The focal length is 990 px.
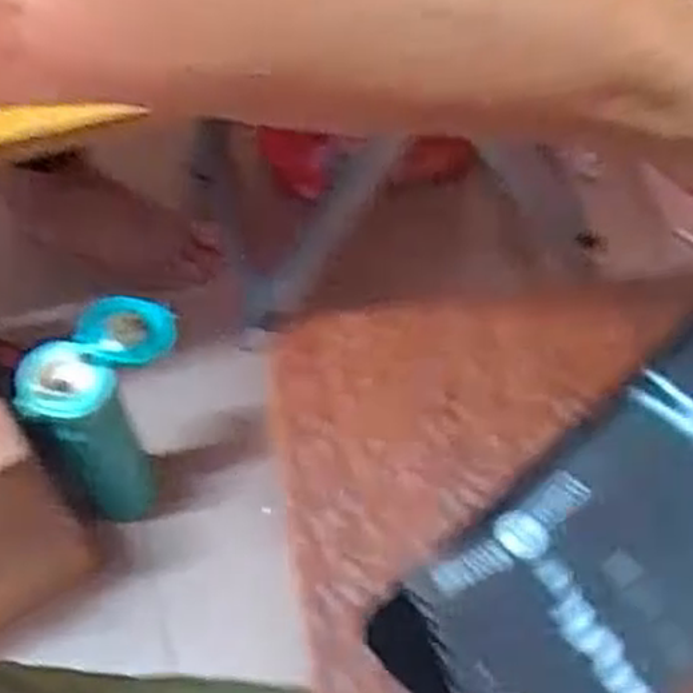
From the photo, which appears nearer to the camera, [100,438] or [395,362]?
[395,362]

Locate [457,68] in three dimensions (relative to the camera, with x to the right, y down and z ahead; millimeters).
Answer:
(31, -74, 285)

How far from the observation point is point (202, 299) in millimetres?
1057

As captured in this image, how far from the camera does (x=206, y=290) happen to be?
3.460ft

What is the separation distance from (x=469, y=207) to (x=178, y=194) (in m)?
0.303

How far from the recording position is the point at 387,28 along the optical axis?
0.921 ft

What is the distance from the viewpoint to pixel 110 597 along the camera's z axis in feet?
2.809

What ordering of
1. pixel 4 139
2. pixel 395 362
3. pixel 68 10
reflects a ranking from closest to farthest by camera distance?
1. pixel 68 10
2. pixel 395 362
3. pixel 4 139

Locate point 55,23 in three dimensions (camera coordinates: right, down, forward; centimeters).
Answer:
(-7.5, -8.2, 27.3)

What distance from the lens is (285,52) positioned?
0.283 m

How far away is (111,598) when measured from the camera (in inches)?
33.70

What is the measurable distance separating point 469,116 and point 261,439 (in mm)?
688

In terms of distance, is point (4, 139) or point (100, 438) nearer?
point (4, 139)

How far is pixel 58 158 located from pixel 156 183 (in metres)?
0.094

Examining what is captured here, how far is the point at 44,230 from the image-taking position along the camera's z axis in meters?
1.029

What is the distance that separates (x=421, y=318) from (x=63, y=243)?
2.417 ft

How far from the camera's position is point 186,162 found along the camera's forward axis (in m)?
0.997

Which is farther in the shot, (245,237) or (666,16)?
(245,237)

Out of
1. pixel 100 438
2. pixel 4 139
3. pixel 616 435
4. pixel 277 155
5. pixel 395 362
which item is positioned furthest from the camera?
pixel 277 155

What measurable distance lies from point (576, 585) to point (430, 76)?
0.150m

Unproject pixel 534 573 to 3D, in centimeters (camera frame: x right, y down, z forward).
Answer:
(5.6, 6.8, 28.9)

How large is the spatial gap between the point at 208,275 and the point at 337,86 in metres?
0.775

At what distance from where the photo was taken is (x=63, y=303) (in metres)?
1.035
